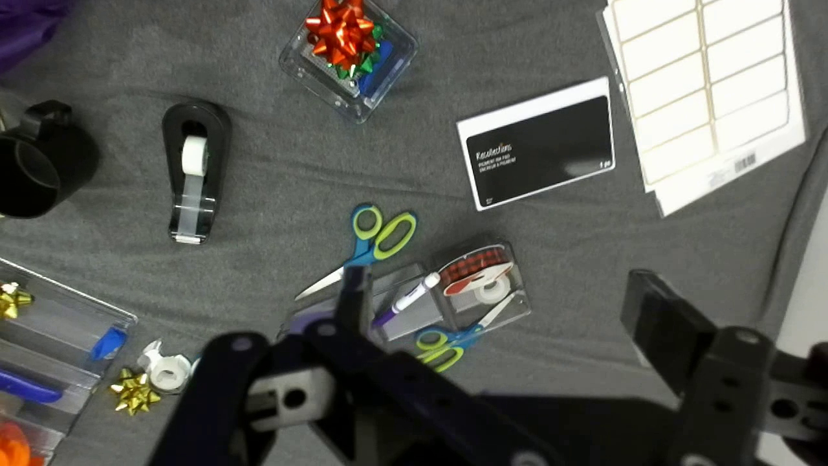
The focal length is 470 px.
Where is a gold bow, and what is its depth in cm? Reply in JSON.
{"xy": [136, 395], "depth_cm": 67.4}
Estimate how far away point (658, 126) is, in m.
0.645
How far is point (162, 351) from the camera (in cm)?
67.0
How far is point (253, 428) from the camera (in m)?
0.105
